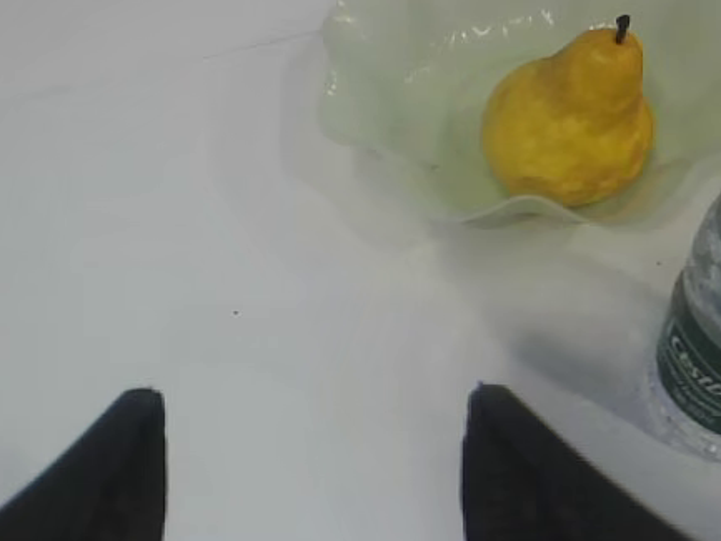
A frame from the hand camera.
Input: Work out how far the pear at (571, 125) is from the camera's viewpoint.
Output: Roughly 35.1 cm.
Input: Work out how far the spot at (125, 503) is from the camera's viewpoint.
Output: Roughly 9.4 cm.
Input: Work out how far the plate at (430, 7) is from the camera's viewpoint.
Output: Roughly 45.4 cm.
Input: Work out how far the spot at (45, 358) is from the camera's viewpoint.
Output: Roughly 38.8 cm.
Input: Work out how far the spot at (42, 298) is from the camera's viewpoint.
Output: Roughly 40.7 cm.
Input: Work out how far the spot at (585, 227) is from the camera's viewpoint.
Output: Roughly 39.3 cm.
